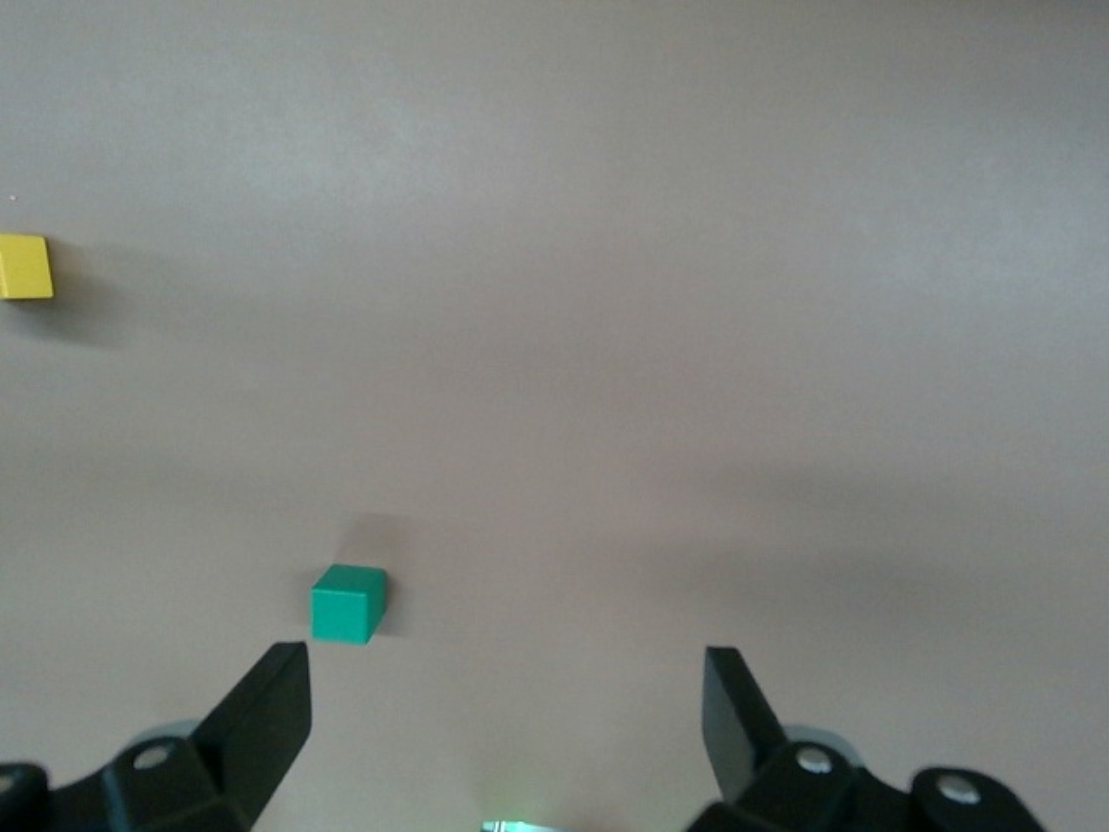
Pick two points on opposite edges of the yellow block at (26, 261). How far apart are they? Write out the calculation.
True span ≈ 5.0 cm
Opposite edges: (26, 236), (26, 299)
Apparent span = 299 - 236 = 63 px
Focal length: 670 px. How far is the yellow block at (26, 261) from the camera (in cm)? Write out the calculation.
Depth = focal length · true span / apparent span = 670 · 5.0 / 63 = 53.2 cm
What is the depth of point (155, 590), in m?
0.620
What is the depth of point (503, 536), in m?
0.598
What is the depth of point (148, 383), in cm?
57.8
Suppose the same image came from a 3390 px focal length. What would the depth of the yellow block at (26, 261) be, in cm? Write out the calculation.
Depth = focal length · true span / apparent span = 3390 · 5.0 / 63 = 269.0 cm
